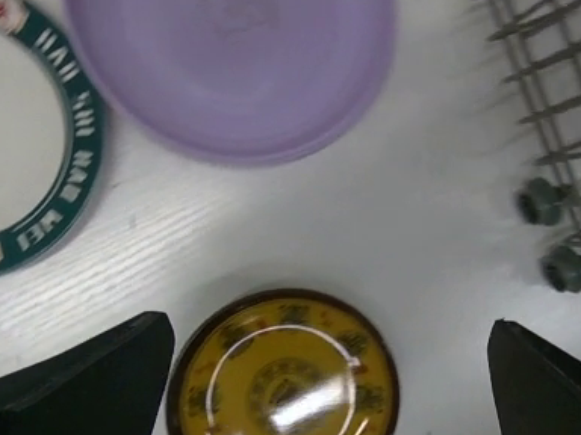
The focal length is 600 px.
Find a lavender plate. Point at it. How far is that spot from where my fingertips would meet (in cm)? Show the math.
Where the fingertips would meet: at (325, 330), depth ≈ 14.9 cm
Lavender plate: at (233, 17), depth ≈ 37.7 cm
Forward = object depth - fingertip depth = 37.7 - 14.9 = 22.8 cm
Right of the fingertips ≈ -6.8 cm
Down from the fingertips ≈ -17.4 cm
Straight-line distance = √(forward² + right² + down²) = √(22.8² + (-6.8)² + (-17.4)²) = 29.5 cm
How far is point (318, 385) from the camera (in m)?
0.39
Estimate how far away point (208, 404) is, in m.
0.37
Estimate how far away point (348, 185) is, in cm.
40.8
